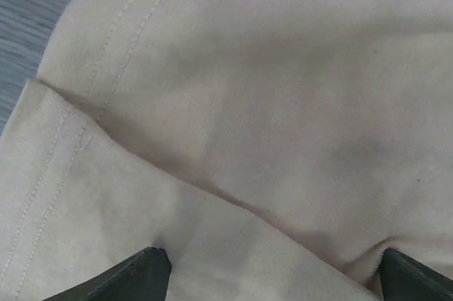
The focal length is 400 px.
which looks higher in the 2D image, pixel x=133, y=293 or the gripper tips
the gripper tips

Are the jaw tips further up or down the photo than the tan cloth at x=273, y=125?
down

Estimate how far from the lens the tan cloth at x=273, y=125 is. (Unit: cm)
13.4

